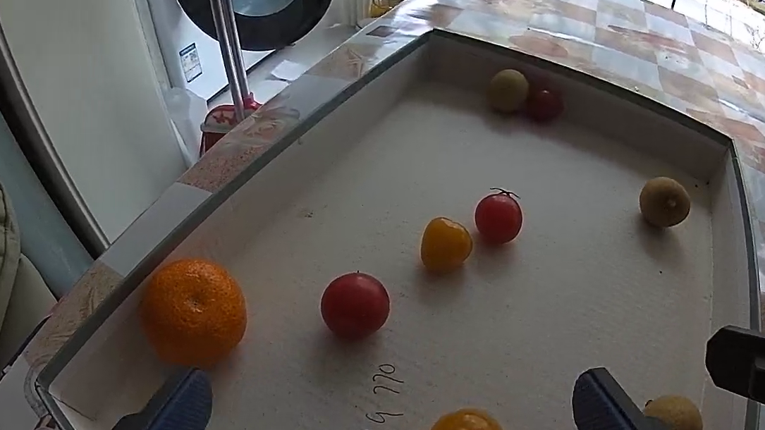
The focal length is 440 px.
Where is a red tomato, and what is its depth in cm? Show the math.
Pixel: (355, 305)
Edges: (330, 330), (379, 281)
Size in pixels = sqrt((379 - 330)^2 + (330 - 281)^2) = 69 px
Actual size ≈ 2.4 cm
Depth = focal length * actual size / size in pixels = 440 * 2.4 / 69 = 15.3 cm
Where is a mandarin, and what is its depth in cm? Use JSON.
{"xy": [194, 303], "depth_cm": 12.7}
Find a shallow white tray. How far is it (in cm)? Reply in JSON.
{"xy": [730, 185], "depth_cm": 18.5}
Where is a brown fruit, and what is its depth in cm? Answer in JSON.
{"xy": [664, 202], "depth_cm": 17.9}
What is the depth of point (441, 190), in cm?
20.6
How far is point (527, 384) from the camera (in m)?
0.14
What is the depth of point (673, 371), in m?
0.14
